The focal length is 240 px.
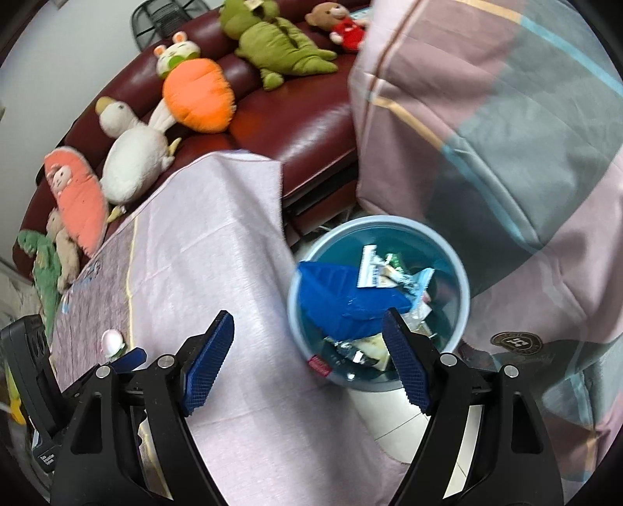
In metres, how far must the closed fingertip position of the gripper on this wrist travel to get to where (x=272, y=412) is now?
0.15

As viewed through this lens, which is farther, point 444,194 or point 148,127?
point 148,127

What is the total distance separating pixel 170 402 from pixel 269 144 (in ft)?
1.89

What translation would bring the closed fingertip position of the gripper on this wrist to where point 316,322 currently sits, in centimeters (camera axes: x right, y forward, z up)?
(0.9, 15.2, -5.0)

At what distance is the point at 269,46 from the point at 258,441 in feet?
3.00

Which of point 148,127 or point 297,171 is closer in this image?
point 297,171

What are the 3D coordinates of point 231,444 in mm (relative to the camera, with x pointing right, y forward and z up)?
(-84, 188, -211)

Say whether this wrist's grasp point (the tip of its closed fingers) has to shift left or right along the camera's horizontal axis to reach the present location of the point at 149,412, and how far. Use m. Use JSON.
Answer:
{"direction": "left", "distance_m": 0.047}

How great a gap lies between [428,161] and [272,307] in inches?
10.49

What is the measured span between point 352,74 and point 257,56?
1.660ft

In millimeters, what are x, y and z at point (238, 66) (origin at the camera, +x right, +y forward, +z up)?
(-270, 690, 710)

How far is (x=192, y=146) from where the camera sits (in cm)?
69.6

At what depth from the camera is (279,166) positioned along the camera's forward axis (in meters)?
0.51

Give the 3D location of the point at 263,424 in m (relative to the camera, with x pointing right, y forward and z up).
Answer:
(-0.046, 0.192, -0.176)

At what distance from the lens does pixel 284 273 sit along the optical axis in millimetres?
366

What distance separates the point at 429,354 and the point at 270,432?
0.20 metres

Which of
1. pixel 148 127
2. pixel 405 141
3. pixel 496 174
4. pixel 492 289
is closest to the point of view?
pixel 496 174

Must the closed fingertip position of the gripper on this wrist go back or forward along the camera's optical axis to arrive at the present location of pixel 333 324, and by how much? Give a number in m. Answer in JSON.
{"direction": "forward", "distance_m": 0.126}

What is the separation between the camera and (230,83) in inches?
27.83

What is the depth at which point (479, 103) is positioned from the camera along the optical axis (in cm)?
17.0

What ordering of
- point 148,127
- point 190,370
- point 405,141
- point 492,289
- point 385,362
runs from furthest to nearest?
point 148,127
point 385,362
point 405,141
point 492,289
point 190,370

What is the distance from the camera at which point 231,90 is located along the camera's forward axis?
69.1 centimetres

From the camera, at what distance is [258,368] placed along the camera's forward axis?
22.3cm

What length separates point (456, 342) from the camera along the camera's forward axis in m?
0.22

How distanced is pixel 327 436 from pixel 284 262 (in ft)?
0.88

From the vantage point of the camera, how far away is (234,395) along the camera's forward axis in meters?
0.22

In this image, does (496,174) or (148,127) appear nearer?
(496,174)
